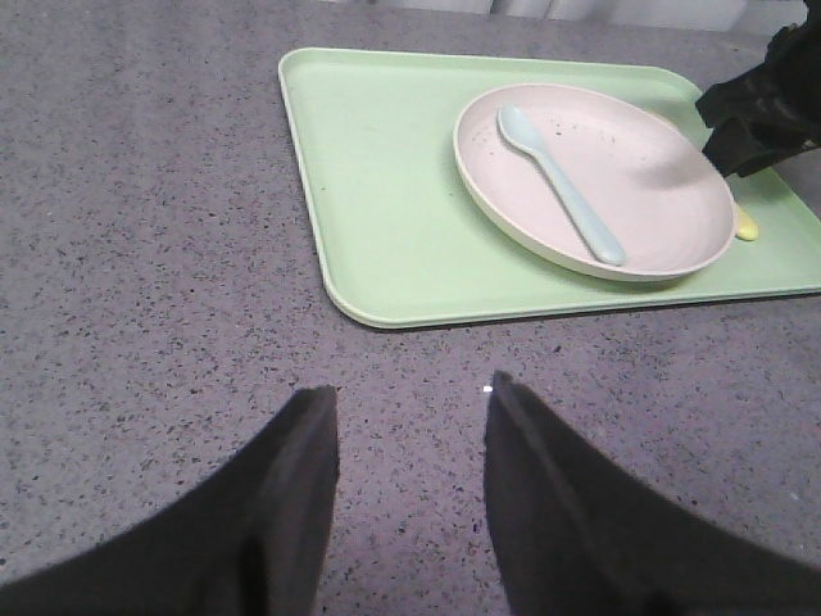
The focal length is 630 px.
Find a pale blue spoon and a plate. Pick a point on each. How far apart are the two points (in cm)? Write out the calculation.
Pale blue spoon: pixel (520, 134), depth: about 46.7 cm
Plate: pixel (654, 189), depth: about 46.8 cm
Offset in the image plane: about 10.8 cm
Depth offset = 46.8 - 46.7 = 0.1 cm
Distance = sqrt(offset in the image plane^2 + depth offset^2) = sqrt(10.8^2 + 0.1^2) = 10.8 cm
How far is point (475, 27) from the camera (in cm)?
60.0
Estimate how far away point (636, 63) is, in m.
0.618
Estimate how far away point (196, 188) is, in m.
0.381
